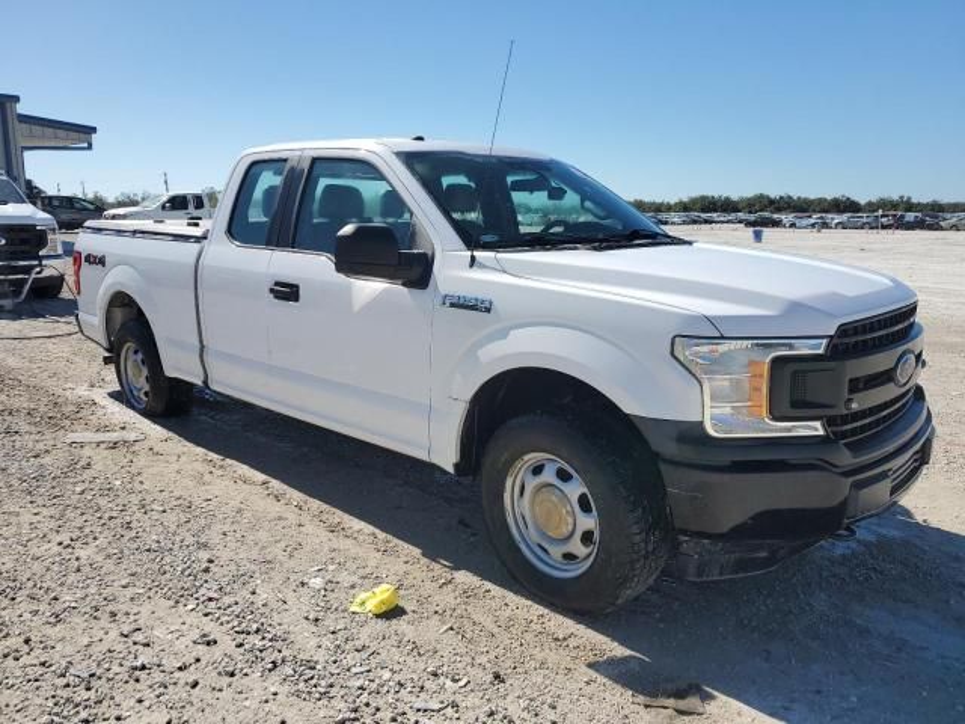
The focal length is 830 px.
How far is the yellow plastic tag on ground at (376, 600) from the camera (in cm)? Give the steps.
Edges: (349, 610), (398, 589)
Physical size ≈ 22.3 cm
Apparent size = √((398 - 349)² + (610 - 589)²) = 53 px
Depth = focal length × physical size / apparent size = 830 × 22.3 / 53 = 349.2 cm
